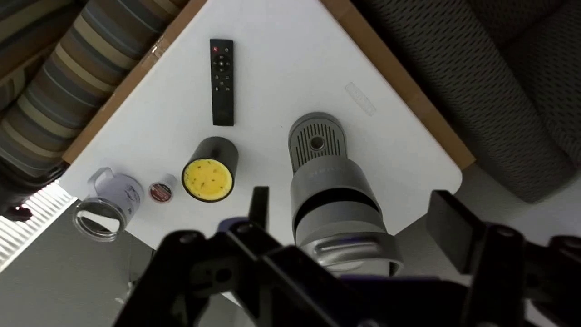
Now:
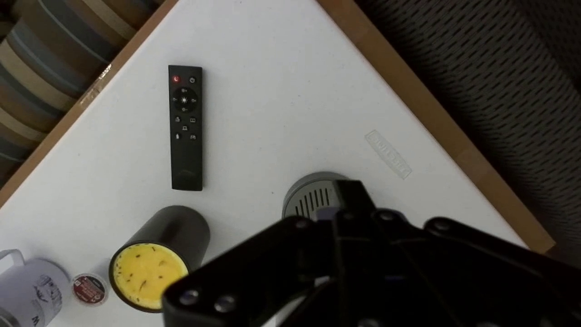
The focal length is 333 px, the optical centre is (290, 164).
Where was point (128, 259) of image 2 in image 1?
[193, 169]
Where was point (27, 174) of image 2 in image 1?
[109, 116]
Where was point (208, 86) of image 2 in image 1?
[237, 54]
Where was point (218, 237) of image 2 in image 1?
[244, 157]
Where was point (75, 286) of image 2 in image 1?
[151, 190]
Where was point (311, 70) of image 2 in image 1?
[308, 41]
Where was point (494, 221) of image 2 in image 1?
[432, 145]
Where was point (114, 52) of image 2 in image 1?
[163, 25]
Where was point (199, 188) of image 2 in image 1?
[232, 124]
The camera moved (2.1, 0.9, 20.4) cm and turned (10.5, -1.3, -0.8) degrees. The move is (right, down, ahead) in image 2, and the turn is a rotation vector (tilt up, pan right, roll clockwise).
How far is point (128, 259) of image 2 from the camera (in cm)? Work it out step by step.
Same point in image 1: (193, 169)
Lens distortion: small
Corrected for the turn = (193, 169) rotated by (-10.5, 1.3, 0.8) degrees = (199, 229)
Parallax in x = 199 - 128 = 71 px
Pixels from centre = 199 - 290 = -91 px
Depth = (focal length * move right - pixels from centre * move ahead) / parallax = (333 * 2.1 - (-91) * 20.4) / 71 = (699.3 - (-1856.4)) / 71 = 2555.7 / 71 = 36.0 cm
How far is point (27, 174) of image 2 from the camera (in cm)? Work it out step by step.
Same point in image 1: (109, 116)
Lens distortion: small
Corrected for the turn = (109, 116) rotated by (-10.5, 1.3, 0.8) degrees = (121, 175)
Parallax in x = 121 - 27 = 94 px
Pixels from centre = 121 - 290 = -169 px
Depth = (focal length * move right - pixels from centre * move ahead) / parallax = (333 * 2.1 - (-169) * 20.4) / 94 = (699.3 - (-3447.6)) / 94 = 4146.9 / 94 = 44.1 cm
